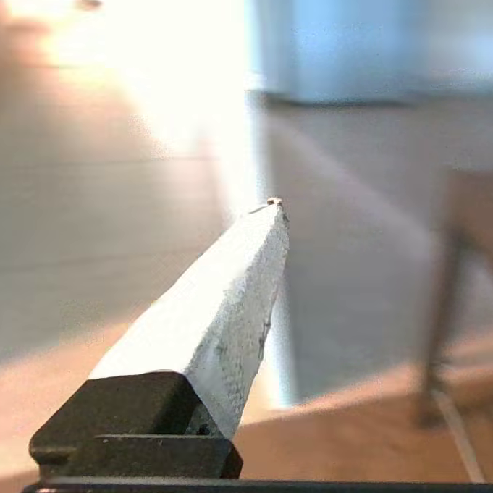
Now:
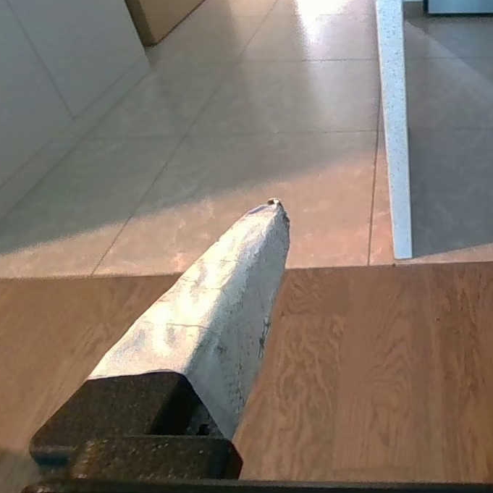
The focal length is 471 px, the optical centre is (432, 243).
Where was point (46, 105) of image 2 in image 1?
out of view
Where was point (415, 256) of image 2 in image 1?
[294, 403]
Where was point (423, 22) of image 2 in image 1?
[286, 113]
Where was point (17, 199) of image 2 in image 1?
out of view
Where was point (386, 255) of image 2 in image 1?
[261, 407]
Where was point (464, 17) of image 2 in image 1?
[328, 107]
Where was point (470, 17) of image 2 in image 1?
[335, 108]
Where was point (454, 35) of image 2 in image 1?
[320, 128]
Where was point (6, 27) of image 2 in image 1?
out of view
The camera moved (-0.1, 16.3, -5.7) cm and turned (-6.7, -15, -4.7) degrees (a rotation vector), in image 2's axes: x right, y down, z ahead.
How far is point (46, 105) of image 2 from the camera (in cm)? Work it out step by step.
In image 1: out of view, so can't triangulate
Depth by eye: about 123.9 cm
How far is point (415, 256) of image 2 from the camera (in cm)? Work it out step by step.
In image 1: (294, 403)
Lens distortion: small
Corrected for the turn = (294, 403) rotated by (6.7, 15, 4.7) degrees = (414, 332)
Disparity in y = 332 - 256 = 76 px
Pixels from centre = 332 - 243 = 89 px
Depth = (focal length * move down - pixels from centre * move ahead) / disparity = (471 * 16.3 - 89 * (-5.7)) / 76 = (7677.3 - (-507.3)) / 76 = 8184.6 / 76 = 107.7 cm
